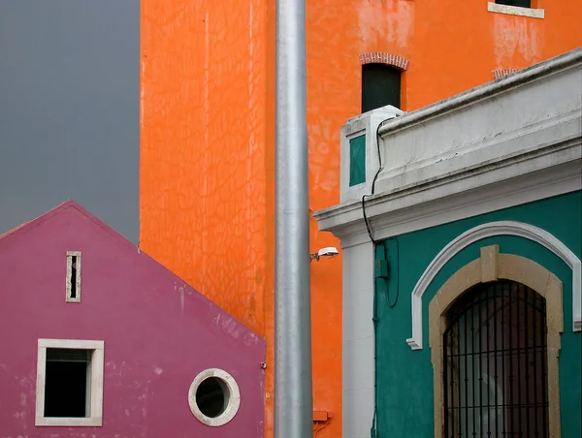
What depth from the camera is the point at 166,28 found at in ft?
92.0

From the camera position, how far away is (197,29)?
2650cm

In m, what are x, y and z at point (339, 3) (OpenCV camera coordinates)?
(0.85, -3.75, 24.72)

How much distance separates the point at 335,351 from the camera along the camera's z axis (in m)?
23.6

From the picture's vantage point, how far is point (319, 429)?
23000mm

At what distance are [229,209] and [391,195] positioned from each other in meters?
10.8

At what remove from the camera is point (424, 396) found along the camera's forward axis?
13.7 meters

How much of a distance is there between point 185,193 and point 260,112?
3.50 meters

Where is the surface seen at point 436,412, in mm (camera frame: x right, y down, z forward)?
(1380, 1829, 13430)

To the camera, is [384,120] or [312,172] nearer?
[384,120]

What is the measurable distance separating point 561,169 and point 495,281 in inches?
56.8

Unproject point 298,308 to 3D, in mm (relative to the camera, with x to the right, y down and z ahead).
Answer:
(60, 736, 11656)

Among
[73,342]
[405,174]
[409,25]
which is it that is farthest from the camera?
[409,25]

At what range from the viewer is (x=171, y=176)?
1079 inches

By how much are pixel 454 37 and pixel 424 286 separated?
1260 centimetres

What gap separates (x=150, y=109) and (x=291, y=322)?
17.5m

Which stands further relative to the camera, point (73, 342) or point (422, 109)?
point (73, 342)

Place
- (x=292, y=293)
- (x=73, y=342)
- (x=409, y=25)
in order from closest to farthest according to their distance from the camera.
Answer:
(x=292, y=293)
(x=73, y=342)
(x=409, y=25)

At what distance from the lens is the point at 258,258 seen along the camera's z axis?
2348 centimetres

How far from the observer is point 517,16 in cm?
2623

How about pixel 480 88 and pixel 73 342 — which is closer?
pixel 480 88

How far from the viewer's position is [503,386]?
13.3m

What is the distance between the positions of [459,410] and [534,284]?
172 centimetres
